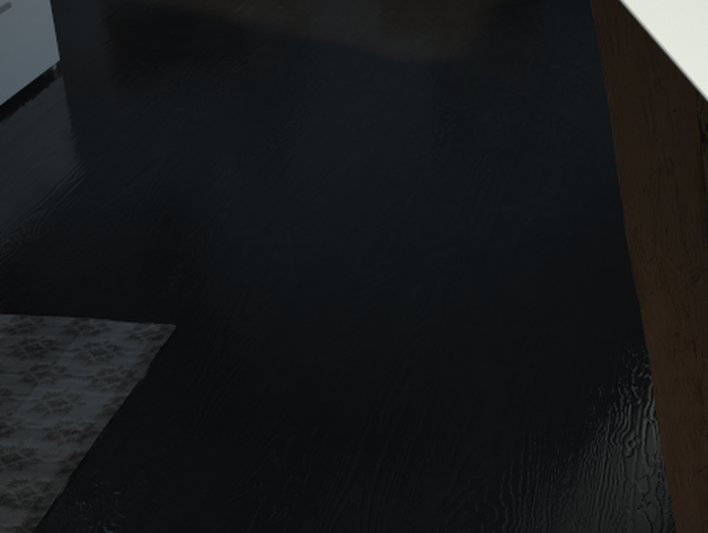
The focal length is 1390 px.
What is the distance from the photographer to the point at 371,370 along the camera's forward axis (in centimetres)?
378

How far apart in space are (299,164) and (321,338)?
4.38 ft

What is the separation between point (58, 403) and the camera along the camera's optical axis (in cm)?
373

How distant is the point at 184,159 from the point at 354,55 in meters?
1.31

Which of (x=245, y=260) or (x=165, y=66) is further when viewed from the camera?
(x=165, y=66)

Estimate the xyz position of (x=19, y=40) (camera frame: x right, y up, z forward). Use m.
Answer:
(-1.44, 0.97, 6.02)

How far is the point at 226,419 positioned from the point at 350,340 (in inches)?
19.3

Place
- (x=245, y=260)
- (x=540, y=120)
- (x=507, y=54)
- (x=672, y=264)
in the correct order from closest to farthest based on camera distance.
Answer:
(x=672, y=264)
(x=245, y=260)
(x=540, y=120)
(x=507, y=54)

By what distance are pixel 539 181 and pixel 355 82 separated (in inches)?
53.4

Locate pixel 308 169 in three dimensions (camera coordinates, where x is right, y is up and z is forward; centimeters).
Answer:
(-17, 36, 511)

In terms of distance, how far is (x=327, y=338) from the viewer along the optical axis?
3.96 meters

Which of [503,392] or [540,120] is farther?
[540,120]

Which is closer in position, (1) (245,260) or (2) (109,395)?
(2) (109,395)

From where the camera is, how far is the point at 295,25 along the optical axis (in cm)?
677

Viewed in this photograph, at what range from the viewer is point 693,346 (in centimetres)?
180

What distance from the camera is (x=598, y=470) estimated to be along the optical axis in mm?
3291

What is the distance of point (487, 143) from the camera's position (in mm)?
5218

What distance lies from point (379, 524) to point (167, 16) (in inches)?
175

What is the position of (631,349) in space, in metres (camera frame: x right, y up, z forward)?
(0.76, -0.23, 3.78)

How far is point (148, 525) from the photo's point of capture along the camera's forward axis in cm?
323

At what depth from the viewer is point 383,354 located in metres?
3.86

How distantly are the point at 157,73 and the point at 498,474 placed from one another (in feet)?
11.4

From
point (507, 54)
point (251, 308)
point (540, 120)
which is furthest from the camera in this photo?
point (507, 54)
